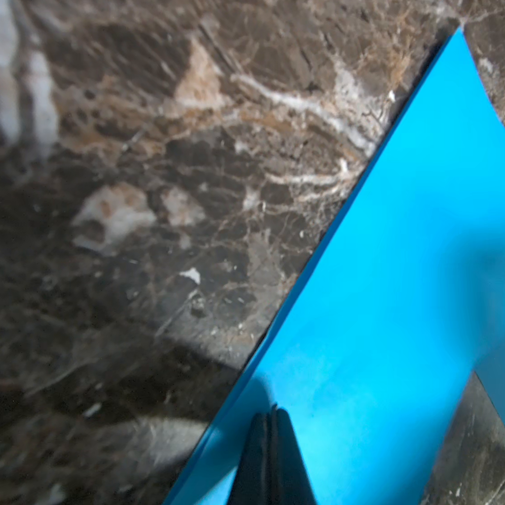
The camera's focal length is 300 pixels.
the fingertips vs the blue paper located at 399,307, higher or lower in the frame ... Lower.
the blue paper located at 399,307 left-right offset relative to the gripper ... Right 58 millimeters.
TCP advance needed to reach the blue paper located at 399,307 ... 44 millimeters.
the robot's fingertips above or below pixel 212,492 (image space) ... Above.
